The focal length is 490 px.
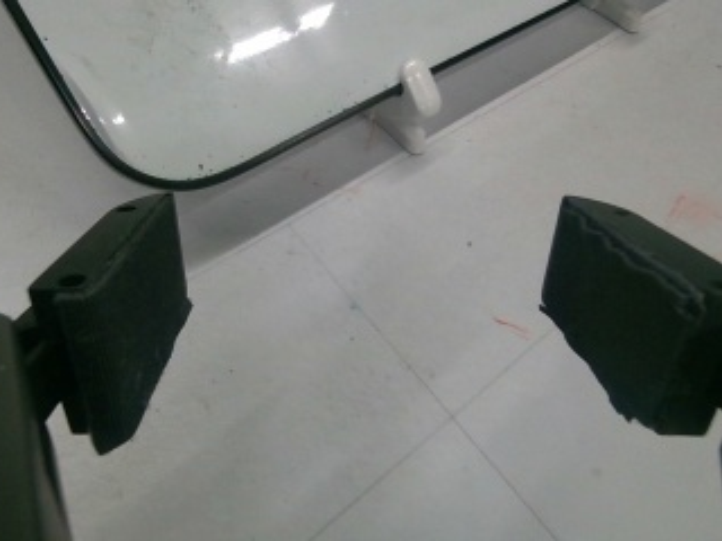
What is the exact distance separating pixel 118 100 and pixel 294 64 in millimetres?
61

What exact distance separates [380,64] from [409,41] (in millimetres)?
17

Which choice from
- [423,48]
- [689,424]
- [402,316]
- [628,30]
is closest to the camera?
[689,424]

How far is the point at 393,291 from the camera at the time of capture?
183 mm

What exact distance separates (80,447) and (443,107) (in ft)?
0.670

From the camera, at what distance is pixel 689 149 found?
0.245m

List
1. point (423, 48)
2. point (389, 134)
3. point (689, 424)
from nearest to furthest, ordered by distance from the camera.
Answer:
point (689, 424)
point (423, 48)
point (389, 134)

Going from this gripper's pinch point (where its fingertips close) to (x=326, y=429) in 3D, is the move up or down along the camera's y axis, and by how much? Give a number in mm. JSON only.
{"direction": "down", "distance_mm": 55}

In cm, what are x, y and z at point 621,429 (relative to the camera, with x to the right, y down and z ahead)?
(8.8, 5.4, 16.9)

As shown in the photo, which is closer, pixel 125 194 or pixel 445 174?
pixel 125 194

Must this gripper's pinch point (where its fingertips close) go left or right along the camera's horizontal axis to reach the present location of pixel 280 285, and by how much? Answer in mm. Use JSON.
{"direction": "left", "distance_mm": 29}

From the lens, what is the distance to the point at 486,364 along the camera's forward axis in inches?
6.84

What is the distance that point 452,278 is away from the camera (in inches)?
7.46

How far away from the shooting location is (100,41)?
140 millimetres

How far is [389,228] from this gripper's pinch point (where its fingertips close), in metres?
0.091

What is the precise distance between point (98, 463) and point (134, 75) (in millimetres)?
118

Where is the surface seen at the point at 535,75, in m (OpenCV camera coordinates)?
(0.090, -0.101, 0.258)

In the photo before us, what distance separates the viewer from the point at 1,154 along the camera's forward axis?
19.1 cm

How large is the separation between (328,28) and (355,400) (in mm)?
132

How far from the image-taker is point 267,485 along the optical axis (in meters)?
0.144

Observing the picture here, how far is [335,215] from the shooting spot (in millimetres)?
197

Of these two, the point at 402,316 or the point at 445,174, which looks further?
the point at 445,174

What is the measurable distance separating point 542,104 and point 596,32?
0.259 feet

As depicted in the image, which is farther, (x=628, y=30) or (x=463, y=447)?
(x=628, y=30)

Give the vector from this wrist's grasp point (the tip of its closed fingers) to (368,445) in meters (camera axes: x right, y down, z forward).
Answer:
(0.003, 0.060, 0.047)

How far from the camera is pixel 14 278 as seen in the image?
0.166 m

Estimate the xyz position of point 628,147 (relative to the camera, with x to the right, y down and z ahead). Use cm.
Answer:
(12.8, -5.9, 24.0)
